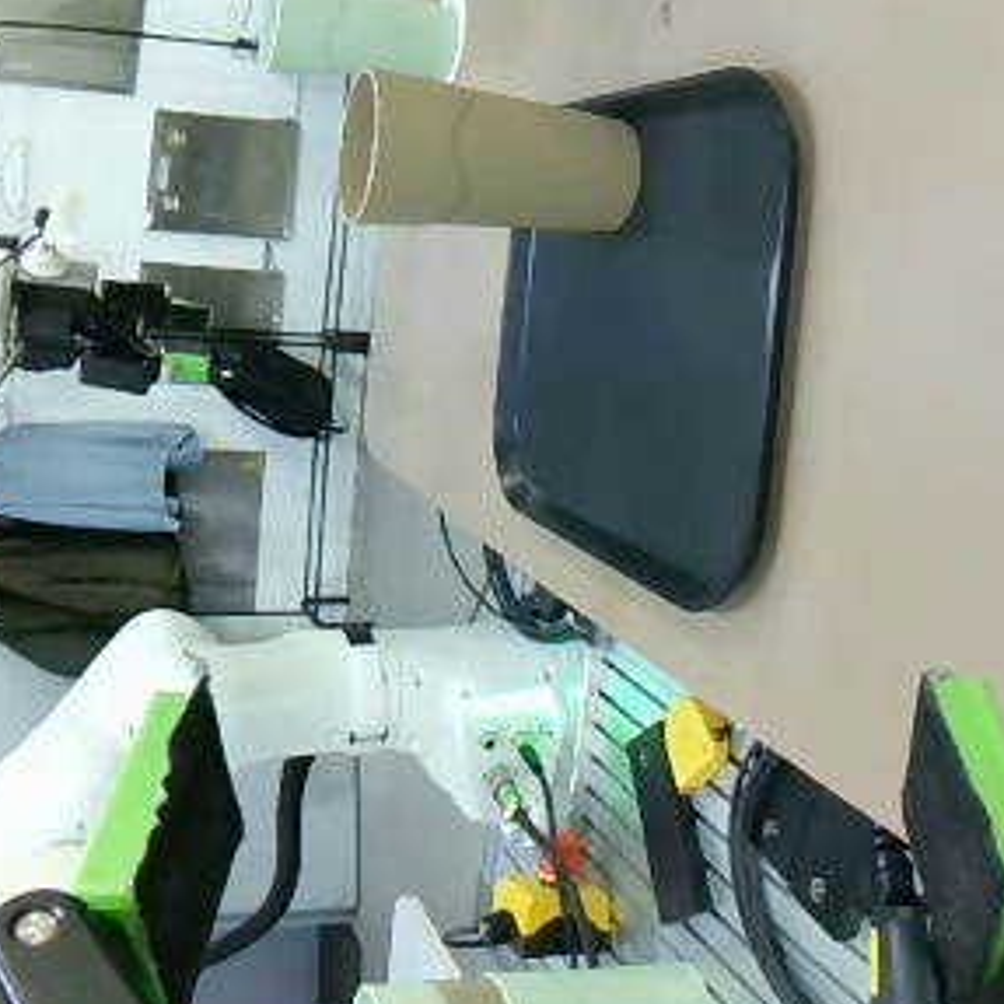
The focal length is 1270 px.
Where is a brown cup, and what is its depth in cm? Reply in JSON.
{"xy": [439, 152], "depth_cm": 65.0}
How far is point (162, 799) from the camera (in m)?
0.117
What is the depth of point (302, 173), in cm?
443.3
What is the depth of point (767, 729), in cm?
55.8
